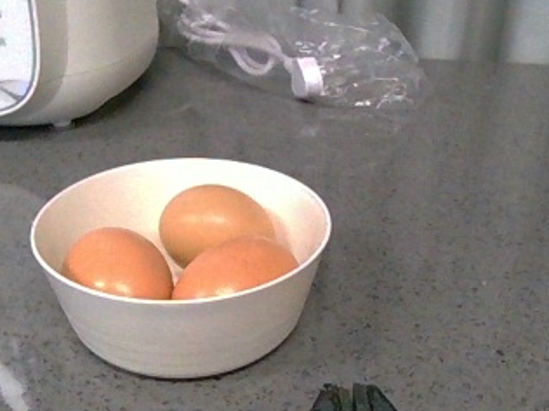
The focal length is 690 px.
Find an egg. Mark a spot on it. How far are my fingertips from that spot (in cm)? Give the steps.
Where the fingertips would meet: pixel (332, 404), depth ≈ 10.0 cm
Egg: pixel (112, 259), depth ≈ 26.0 cm
Ahead = object depth - fingertip depth = 26.0 - 10.0 = 16.0 cm
Right of the fingertips ≈ -7.0 cm
Down from the fingertips ≈ -1.9 cm
Straight-line distance = sqrt(ahead^2 + right^2 + down^2) = sqrt(16.0^2 + (-7.0)^2 + (-1.9)^2) = 17.6 cm
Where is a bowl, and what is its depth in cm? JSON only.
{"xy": [185, 337], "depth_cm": 24.1}
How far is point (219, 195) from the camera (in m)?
0.30
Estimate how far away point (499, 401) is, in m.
0.26
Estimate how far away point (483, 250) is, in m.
0.36
